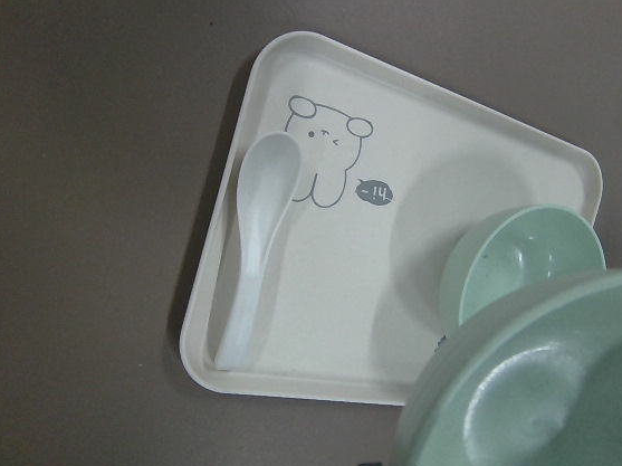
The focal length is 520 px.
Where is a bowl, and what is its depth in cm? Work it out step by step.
Pixel: (519, 248)
Endpoints: (440, 287), (588, 225)
Size in pixels = sqrt((588 - 440)^2 + (287 - 225)^2) = 160 px
Real size: about 11.2 cm
Depth = focal length * real size / size in pixels = 520 * 11.2 / 160 = 36.4 cm
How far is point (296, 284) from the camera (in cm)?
33.1
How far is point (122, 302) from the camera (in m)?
0.287
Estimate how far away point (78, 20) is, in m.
0.260
